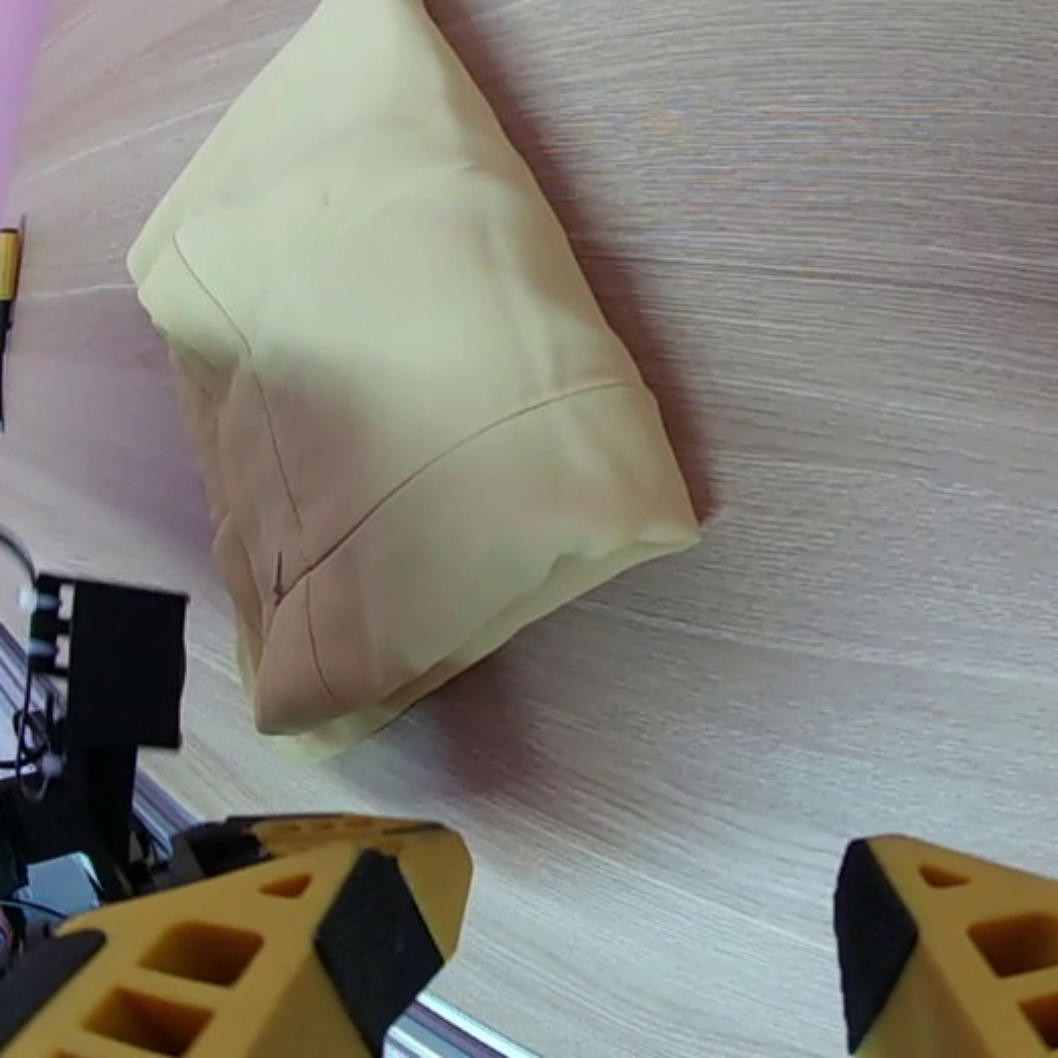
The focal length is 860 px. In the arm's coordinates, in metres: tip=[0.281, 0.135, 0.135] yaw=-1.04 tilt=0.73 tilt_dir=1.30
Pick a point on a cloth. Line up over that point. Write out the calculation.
Cloth: at (432, 444)
Going straight down, the gripper lands at: (892, 670)
Offset right in the image ≈ -0.122 m
Offset up in the image ≈ 0.057 m
Image right, in the arm's axes = (cos(yaw), sin(yaw)) = (cos(-1.04), sin(-1.04)) = (0.506, -0.862)
Image up, in the arm's axes = (-sin(yaw), cos(yaw)) = (0.862, 0.506)
Move = offset right × image right + offset up × image up = -0.122 × (0.506, -0.862) + 0.057 × (0.862, 0.506) = (-0.013, 0.134) m
Target = tip + move = (0.281, 0.135) + (-0.013, 0.134) = (0.268, 0.269) m
Length of the move = √((-0.013)² + 0.134²) = 0.135 m
Lined up to begin with (within 0.02 m)? 0.135 ≥ 0.02, so no
